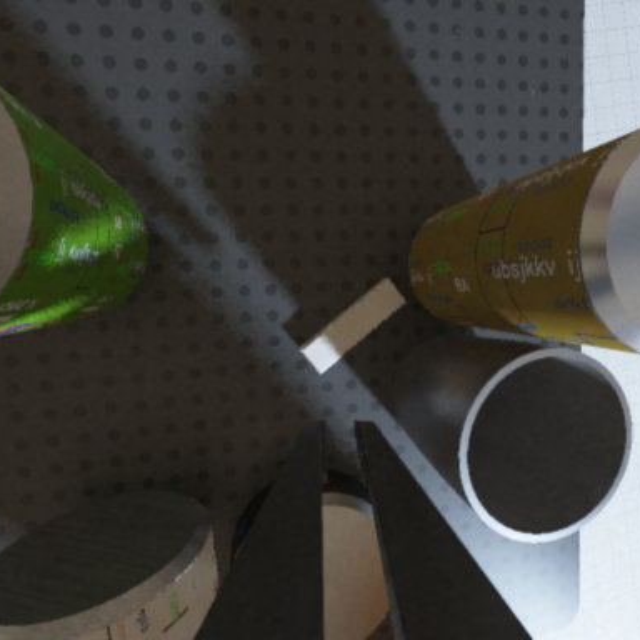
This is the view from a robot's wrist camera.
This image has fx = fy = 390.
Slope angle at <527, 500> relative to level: 89°
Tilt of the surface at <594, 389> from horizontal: 89°
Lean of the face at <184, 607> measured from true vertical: 35°
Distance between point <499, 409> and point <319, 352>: 4.4 inches
